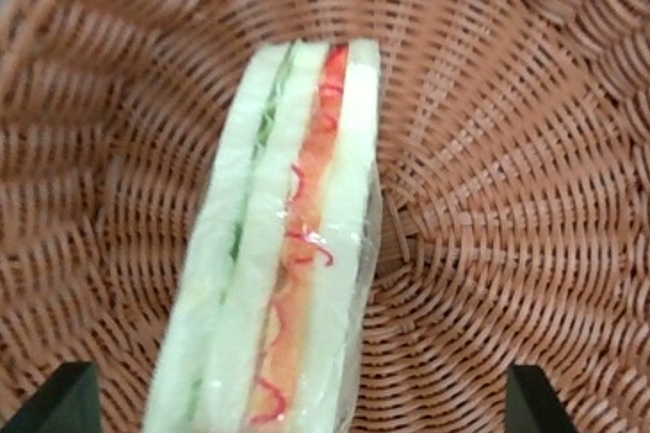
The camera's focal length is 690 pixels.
Give the straight-line distance between the basket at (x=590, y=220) and the tool tip. A rough figure will do. Tell me briefly.
Answer: 0.15 m away.
